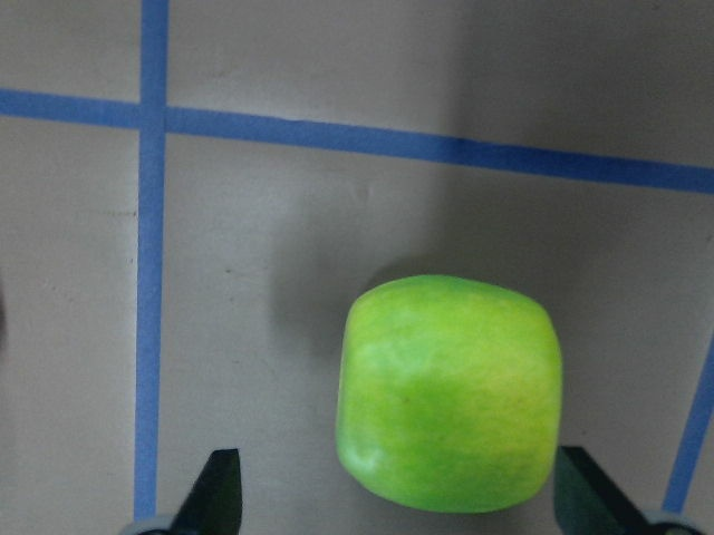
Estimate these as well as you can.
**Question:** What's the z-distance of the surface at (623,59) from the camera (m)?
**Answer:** About 0.189 meters from the camera.

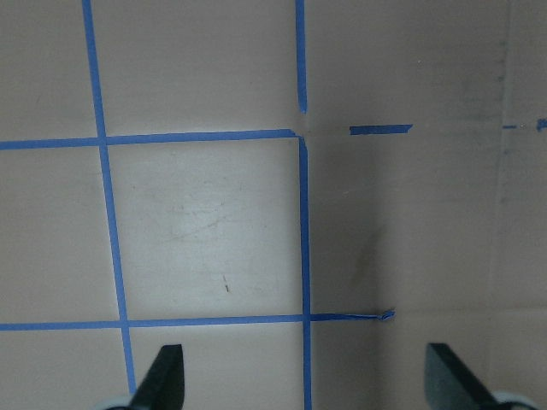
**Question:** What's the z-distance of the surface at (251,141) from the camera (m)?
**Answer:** About 0.473 meters from the camera.

